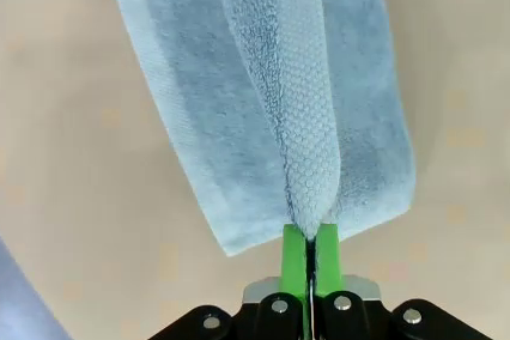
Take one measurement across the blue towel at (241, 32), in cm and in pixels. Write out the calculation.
Actual span ~ 17.5 cm
Edge pixels: (136, 53), (383, 6)
Span in pixels = sqrt((383 - 136)**2 + (53 - 6)**2) = 251 px
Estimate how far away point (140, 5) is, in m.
0.28
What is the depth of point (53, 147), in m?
0.30
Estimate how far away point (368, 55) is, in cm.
29.8
